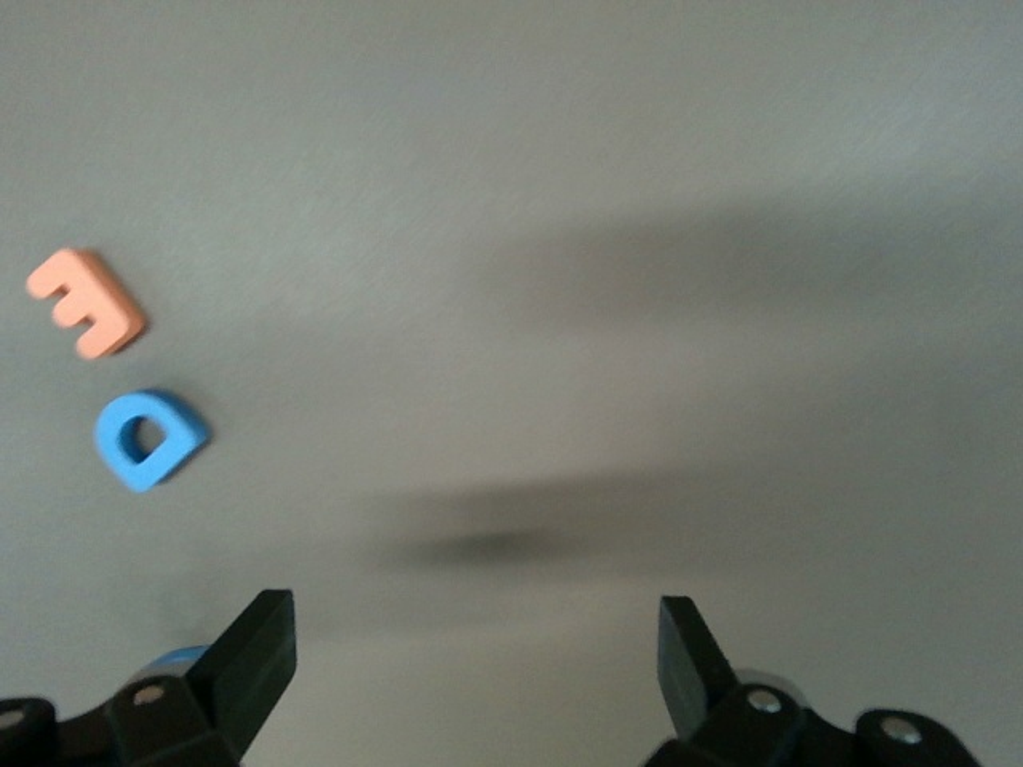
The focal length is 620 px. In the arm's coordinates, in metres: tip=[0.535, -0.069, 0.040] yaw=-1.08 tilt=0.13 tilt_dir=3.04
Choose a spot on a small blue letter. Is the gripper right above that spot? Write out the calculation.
Small blue letter: pixel (136, 467)
Going straight down, the gripper lands at: (496, 546)
Offset right in the image ≈ -0.119 m
Offset up in the image ≈ 0.031 m
Image right, in the arm's axes = (cos(yaw), sin(yaw)) = (cos(-1.08), sin(-1.08)) = (0.471, -0.882)
Image up, in the arm's axes = (-sin(yaw), cos(yaw)) = (0.882, 0.471)
Move = offset right · image right + offset up · image up = -0.119 · (0.471, -0.882) + 0.031 · (0.882, 0.471) = (-0.029, 0.120) m
Target = tip + move = (0.535, -0.069) + (-0.029, 0.120) = (0.506, 0.051) m
Length of the move = √((-0.029)² + 0.120²) = 0.123 m
Lined up (within 0.02 m)? 0.123 ≥ 0.02, so no
